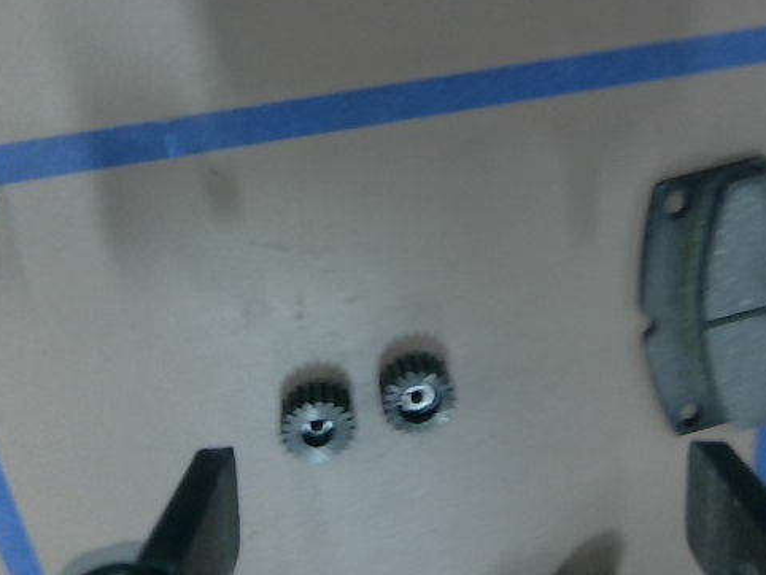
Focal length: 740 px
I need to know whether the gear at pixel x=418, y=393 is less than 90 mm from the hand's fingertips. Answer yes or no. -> yes
